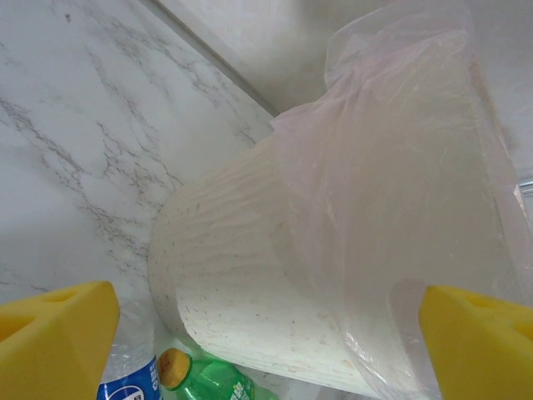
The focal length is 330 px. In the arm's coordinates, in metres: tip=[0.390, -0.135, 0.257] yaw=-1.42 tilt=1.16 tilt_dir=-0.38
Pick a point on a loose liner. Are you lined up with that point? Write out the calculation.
Loose liner: pixel (399, 167)
Where the gripper would land if it went straight down: (22, 316)
Gap right in the image ≈ 0.067 m
Gap up in the image ≈ 0.064 m
Image right, in the arm's axes = (cos(yaw), sin(yaw)) = (cos(-1.42), sin(-1.42)) = (0.150, -0.989)
Image up, in the arm's axes = (-sin(yaw), cos(yaw)) = (0.989, 0.150)
Move = gap right × image right + gap up × image up = 0.067 × (0.150, -0.989) + 0.064 × (0.989, 0.150) = (0.073, -0.057) m
New position = tip + move = (0.390, -0.135) + (0.073, -0.057) = (0.463, -0.192) m
Distance to move = √(0.073² + (-0.057)²) = 0.093 m
Lined up (within 0.02 m)? 0.093 ≥ 0.02, so no
